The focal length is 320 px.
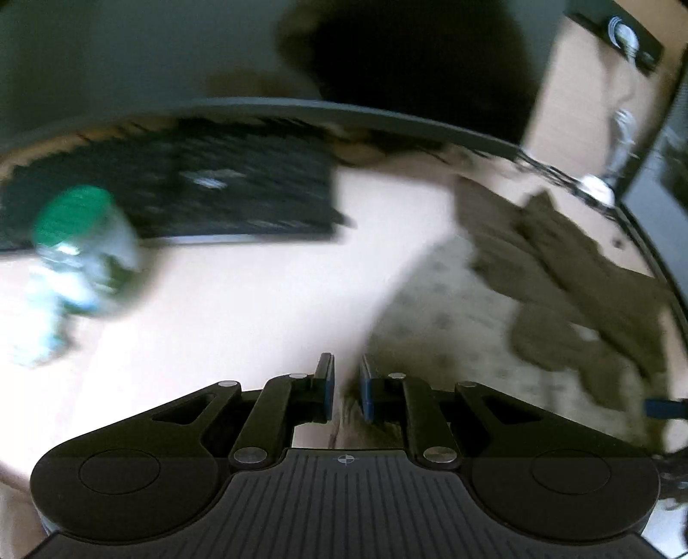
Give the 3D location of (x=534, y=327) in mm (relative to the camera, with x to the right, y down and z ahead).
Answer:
(158, 35, 241)

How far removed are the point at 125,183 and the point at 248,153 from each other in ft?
0.393

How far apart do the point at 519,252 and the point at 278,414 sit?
280mm

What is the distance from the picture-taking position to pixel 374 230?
0.989ft

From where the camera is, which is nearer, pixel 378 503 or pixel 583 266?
pixel 378 503

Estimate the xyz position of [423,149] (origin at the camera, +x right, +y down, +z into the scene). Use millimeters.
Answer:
(103, -191, 412)

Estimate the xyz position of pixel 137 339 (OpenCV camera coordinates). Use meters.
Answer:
(-0.154, 0.038, 0.193)

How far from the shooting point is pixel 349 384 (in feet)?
0.653

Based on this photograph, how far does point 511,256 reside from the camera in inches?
11.00

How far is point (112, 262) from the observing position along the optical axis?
0.183 meters

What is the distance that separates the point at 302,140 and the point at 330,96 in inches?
2.45

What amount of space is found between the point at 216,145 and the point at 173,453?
0.917 feet

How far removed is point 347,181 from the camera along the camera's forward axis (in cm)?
34.7

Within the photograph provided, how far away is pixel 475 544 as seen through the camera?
0.035 m

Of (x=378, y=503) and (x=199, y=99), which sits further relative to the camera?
(x=199, y=99)

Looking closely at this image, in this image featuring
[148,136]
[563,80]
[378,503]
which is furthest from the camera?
[563,80]

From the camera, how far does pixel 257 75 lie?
207mm

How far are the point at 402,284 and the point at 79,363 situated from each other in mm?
267

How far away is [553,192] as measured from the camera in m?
0.442

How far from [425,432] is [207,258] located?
233mm

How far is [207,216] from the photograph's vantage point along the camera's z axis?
0.238m

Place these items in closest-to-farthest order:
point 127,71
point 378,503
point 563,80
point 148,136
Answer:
point 378,503, point 127,71, point 148,136, point 563,80

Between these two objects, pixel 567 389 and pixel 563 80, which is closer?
pixel 567 389
